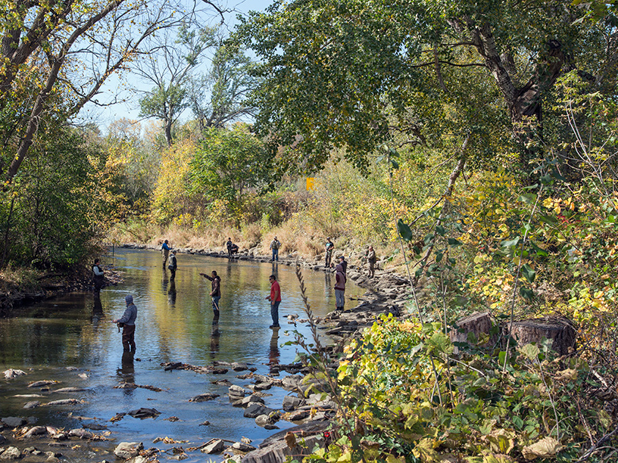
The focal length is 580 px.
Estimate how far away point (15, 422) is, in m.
8.797
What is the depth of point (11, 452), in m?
7.613
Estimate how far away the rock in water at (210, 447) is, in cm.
786.1
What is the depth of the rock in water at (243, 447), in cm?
775.8
